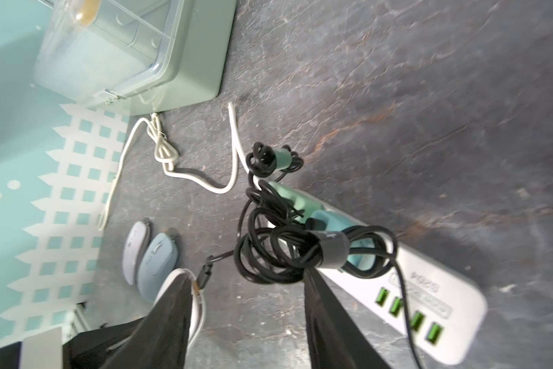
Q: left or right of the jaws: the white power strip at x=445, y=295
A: right
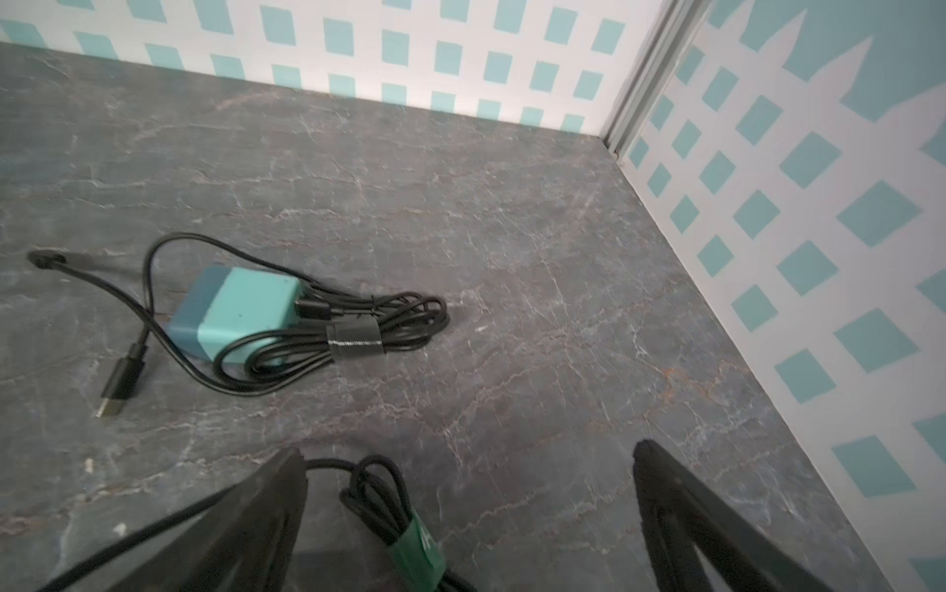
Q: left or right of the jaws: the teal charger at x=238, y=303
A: left
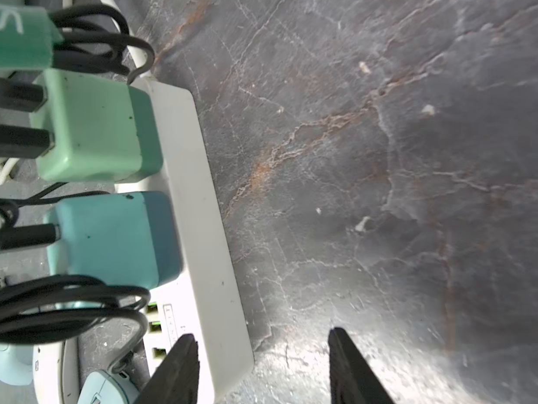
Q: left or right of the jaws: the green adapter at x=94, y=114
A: left
